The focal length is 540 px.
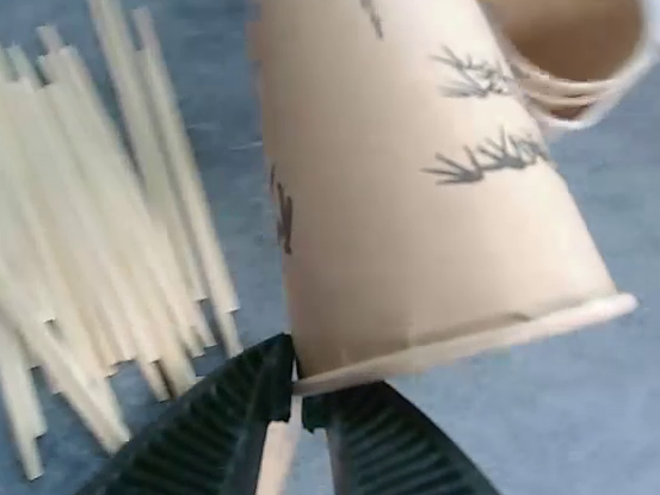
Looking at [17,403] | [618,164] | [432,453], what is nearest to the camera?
[432,453]

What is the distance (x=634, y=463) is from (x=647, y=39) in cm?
26.6

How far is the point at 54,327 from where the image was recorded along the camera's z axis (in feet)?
0.893

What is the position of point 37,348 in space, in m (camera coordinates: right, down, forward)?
(-0.142, 0.049, 0.263)

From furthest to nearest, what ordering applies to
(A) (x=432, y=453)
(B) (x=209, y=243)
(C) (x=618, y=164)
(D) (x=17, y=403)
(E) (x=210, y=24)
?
(C) (x=618, y=164), (E) (x=210, y=24), (B) (x=209, y=243), (D) (x=17, y=403), (A) (x=432, y=453)

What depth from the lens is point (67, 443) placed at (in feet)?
0.870

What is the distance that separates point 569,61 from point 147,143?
0.222 metres

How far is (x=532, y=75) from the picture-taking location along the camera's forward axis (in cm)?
18.2

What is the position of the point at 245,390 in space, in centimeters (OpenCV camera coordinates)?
(-1.7, 2.9, 10.7)

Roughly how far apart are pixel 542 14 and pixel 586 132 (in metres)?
0.194

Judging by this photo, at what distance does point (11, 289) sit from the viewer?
10.44 inches

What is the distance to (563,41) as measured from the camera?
0.745 feet

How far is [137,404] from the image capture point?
0.908ft

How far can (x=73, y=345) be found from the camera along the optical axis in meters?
0.270

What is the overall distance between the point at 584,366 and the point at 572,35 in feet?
0.701

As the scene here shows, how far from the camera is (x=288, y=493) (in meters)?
0.284

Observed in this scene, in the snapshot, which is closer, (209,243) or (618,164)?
(209,243)

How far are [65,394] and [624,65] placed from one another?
28.2cm

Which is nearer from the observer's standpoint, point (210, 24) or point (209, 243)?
point (209, 243)

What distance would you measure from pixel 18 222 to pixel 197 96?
0.400 feet

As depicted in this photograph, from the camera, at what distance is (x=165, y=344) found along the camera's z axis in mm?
280

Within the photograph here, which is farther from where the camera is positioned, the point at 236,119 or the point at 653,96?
the point at 653,96

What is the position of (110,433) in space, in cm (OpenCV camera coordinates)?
(-10.7, 9.1, 26.4)
